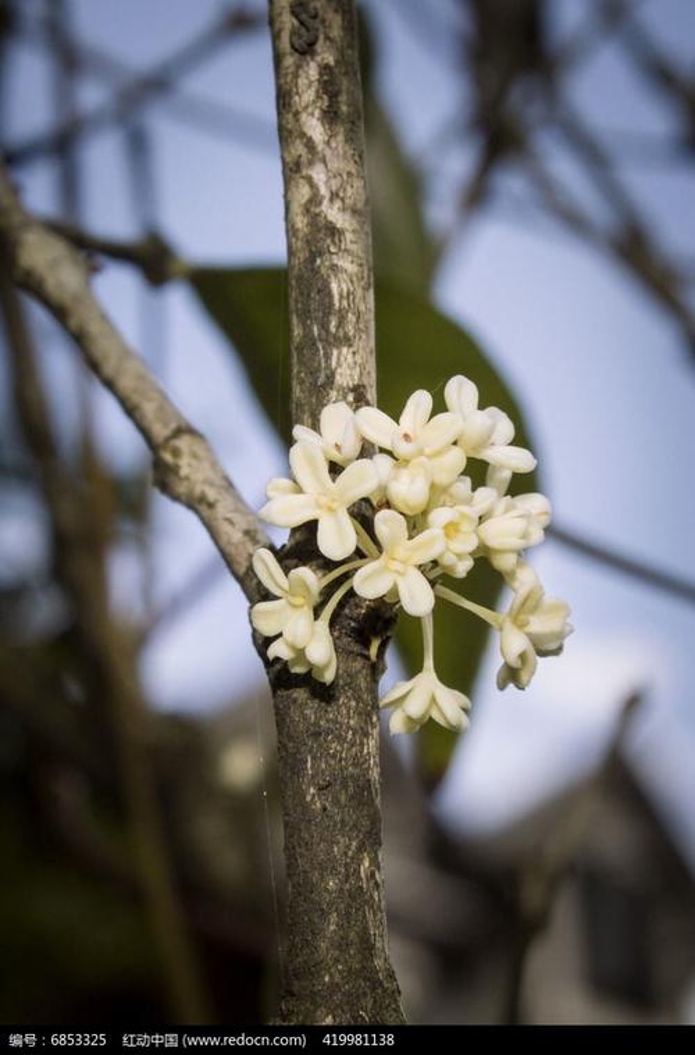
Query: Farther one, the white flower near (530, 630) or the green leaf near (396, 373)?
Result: The green leaf
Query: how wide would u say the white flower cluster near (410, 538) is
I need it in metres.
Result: Approx. 0.022 metres
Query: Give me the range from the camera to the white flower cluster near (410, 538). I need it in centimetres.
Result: Approx. 11.2 centimetres
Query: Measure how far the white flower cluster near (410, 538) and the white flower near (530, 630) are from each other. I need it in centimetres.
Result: Approx. 1.1 centimetres
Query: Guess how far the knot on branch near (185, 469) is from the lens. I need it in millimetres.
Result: Approx. 119 millimetres
